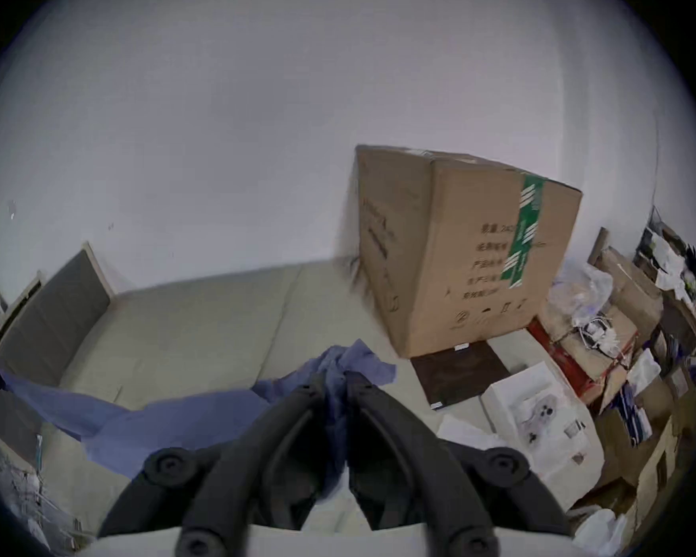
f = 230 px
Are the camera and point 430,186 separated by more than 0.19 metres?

yes

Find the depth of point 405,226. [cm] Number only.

48.6

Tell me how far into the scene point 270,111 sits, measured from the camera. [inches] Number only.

26.3

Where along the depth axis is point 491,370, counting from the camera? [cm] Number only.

52.5

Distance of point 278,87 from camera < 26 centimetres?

no

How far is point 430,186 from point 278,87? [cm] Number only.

73.1

